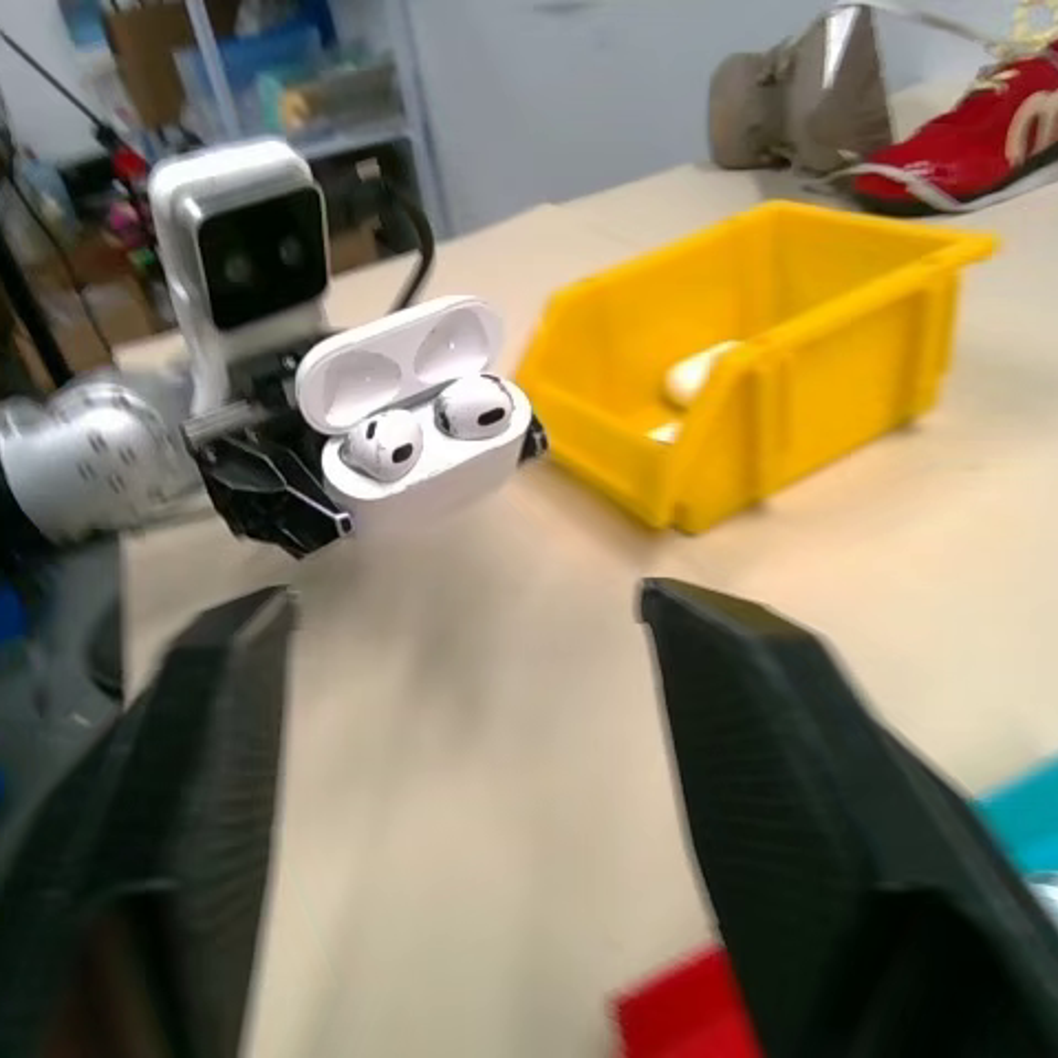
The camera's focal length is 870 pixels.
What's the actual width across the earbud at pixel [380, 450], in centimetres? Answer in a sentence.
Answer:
Measured across, the earbud at pixel [380, 450] comes to 1.6 cm.
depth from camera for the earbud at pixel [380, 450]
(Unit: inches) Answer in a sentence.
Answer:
In this image, the depth of the earbud at pixel [380, 450] is roughly 8.1 in.
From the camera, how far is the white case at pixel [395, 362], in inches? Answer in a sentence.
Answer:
The camera sees the white case at pixel [395, 362] at a depth of 8.2 in.
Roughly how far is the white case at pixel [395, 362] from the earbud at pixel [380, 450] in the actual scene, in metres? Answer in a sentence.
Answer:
Between the white case at pixel [395, 362] and the earbud at pixel [380, 450], the distance is 0.022 m.
